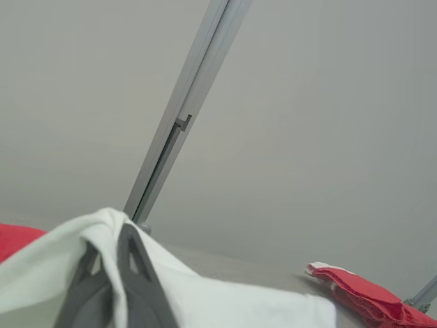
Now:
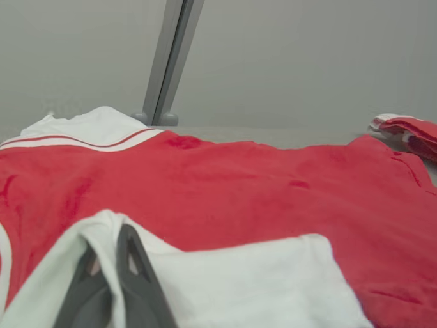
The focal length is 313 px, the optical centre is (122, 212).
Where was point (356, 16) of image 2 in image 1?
[306, 177]
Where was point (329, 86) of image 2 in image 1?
[284, 227]
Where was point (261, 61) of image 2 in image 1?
[226, 197]
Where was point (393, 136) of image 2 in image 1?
[325, 283]
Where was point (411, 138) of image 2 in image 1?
[337, 287]
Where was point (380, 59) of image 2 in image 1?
[328, 213]
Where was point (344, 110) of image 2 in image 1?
[298, 250]
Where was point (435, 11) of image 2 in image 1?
[373, 183]
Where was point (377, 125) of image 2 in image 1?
[310, 271]
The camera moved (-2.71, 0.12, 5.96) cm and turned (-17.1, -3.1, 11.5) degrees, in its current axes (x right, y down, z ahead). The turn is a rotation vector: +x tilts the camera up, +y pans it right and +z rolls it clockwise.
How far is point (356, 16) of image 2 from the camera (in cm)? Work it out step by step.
Match in image 1: (306, 177)
Lens distortion: too large to triangulate
Depth ≈ 59.6 cm
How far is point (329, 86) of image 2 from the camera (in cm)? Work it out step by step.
Match in image 1: (284, 227)
Lens distortion: too large to triangulate
Depth ≈ 70.5 cm
